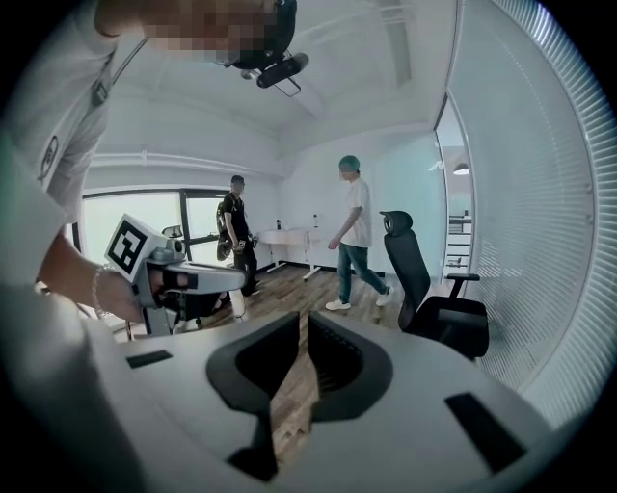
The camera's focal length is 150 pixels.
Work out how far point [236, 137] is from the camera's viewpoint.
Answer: 2.24 metres
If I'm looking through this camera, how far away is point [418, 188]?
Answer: 1.76 metres
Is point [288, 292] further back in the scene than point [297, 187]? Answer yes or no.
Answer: no
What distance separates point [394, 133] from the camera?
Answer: 1.76 metres
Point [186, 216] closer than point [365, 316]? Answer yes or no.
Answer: no
